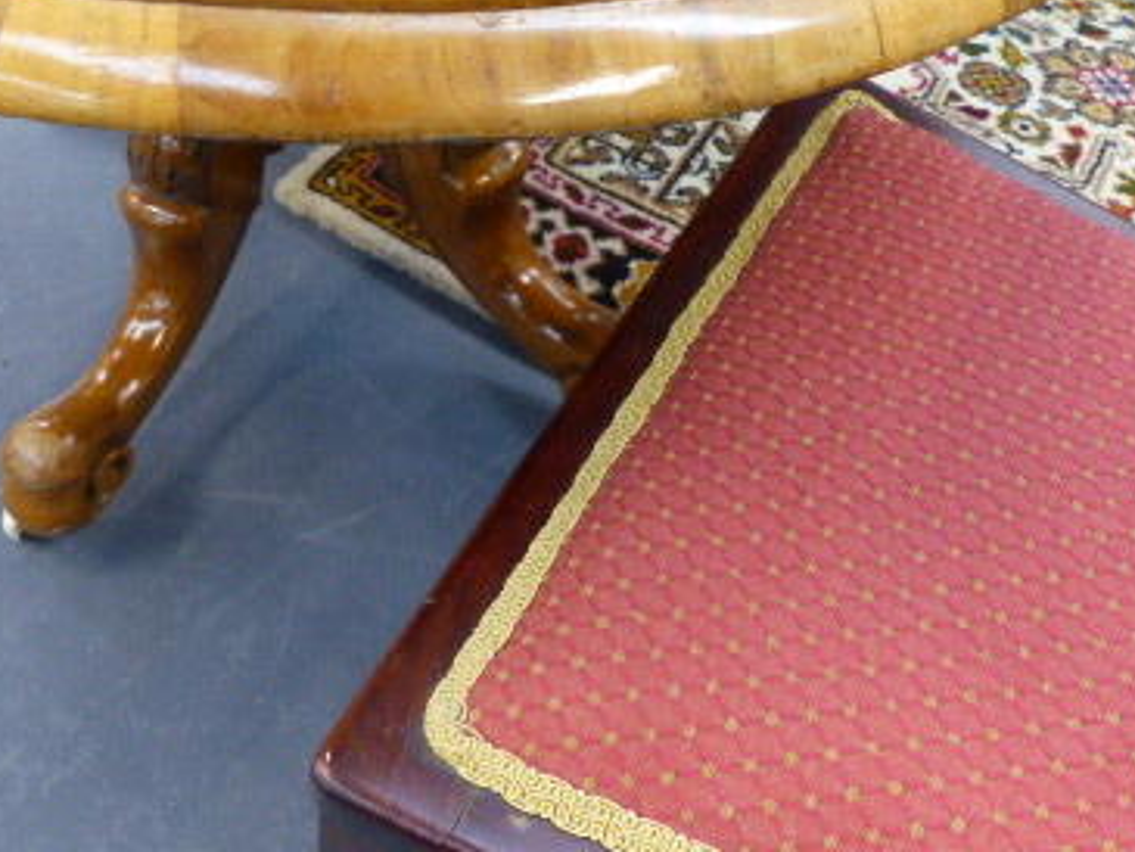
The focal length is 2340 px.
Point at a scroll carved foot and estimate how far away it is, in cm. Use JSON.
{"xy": [150, 331], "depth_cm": 159.1}
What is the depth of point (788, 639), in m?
1.07
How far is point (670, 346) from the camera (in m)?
1.17
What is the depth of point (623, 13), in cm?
98.0
